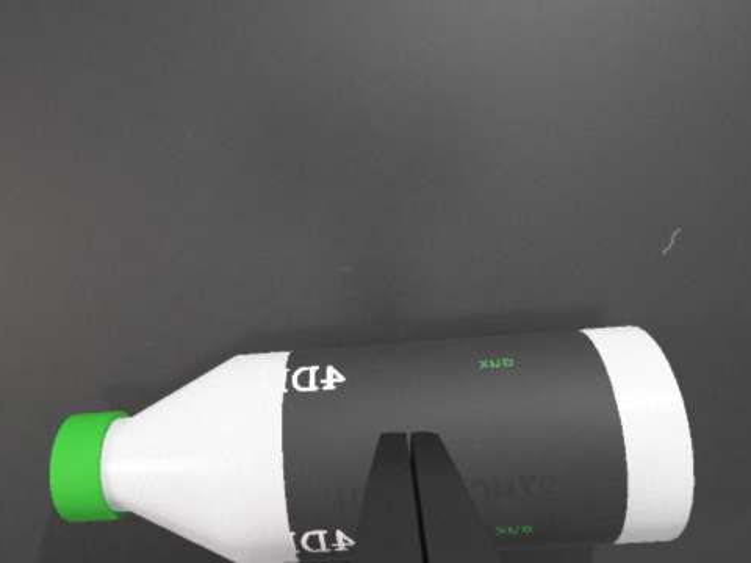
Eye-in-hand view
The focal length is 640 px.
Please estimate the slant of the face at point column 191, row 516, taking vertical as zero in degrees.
58

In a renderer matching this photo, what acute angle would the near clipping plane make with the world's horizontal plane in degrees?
3

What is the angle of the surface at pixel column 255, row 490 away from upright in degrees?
89

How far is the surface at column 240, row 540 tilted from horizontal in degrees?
28

